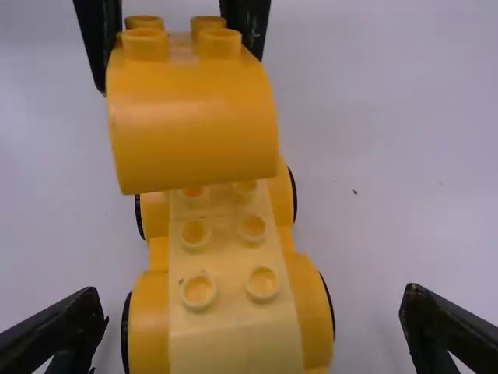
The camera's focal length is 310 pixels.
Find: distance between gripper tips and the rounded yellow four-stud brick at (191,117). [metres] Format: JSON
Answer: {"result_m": 0.062}
